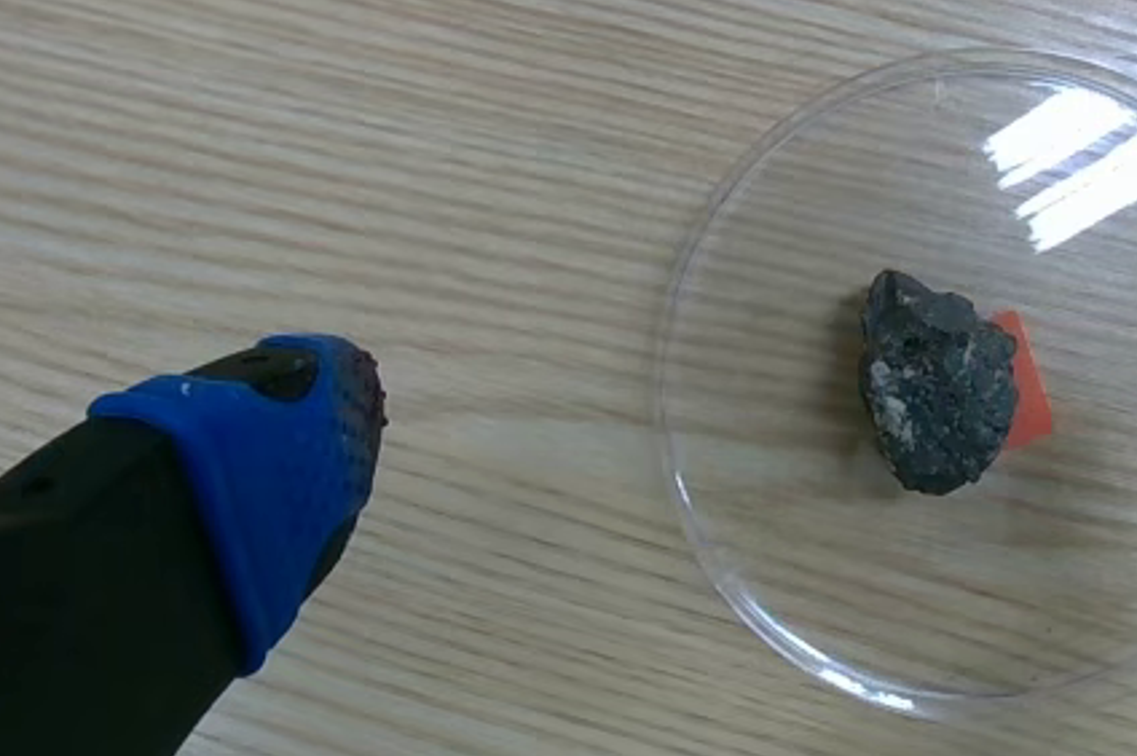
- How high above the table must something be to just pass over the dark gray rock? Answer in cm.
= 2.3
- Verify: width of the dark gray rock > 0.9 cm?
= Yes
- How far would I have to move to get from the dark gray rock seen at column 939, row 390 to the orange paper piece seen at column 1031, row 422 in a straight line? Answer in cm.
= 2.7
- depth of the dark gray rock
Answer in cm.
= 13.9
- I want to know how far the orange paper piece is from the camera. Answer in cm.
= 15.8
